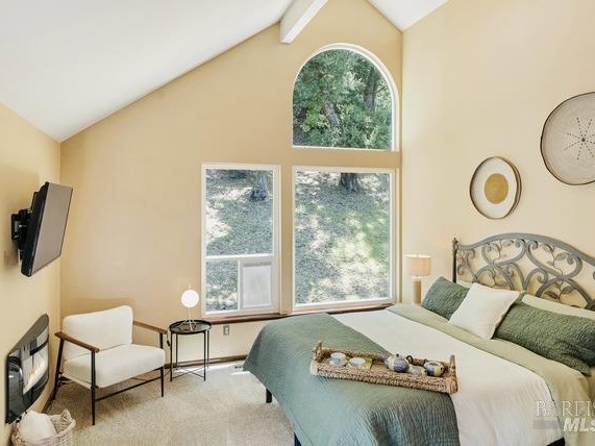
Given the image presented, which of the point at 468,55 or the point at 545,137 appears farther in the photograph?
the point at 468,55

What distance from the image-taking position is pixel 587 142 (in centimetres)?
288

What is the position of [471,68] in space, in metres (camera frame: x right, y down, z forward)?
(1.68, -1.50, 3.89)

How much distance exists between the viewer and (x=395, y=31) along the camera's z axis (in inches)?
190

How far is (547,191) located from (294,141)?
249 centimetres

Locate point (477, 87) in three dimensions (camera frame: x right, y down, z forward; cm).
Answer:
(171, -129, 383)

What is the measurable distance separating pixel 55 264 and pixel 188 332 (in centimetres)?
136

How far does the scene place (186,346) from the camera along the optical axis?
4.07m

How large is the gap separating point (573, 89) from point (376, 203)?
7.51 feet

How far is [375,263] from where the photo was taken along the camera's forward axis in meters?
4.88

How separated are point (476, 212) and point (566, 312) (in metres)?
1.28

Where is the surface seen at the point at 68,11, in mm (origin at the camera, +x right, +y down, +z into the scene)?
(-968, -890, 1650)

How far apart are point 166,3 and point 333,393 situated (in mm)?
2341

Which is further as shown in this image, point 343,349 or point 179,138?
point 179,138

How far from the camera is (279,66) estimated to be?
437 cm

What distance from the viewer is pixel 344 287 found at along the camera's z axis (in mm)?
4748

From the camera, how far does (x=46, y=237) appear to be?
2412 mm

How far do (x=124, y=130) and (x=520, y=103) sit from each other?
360cm

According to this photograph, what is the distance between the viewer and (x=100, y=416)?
3048 mm

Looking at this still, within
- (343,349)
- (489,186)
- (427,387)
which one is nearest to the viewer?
(427,387)

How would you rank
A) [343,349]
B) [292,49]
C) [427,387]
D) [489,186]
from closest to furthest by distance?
[427,387] < [343,349] < [489,186] < [292,49]

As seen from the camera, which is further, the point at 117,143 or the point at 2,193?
the point at 117,143

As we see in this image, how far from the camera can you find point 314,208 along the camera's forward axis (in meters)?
4.60
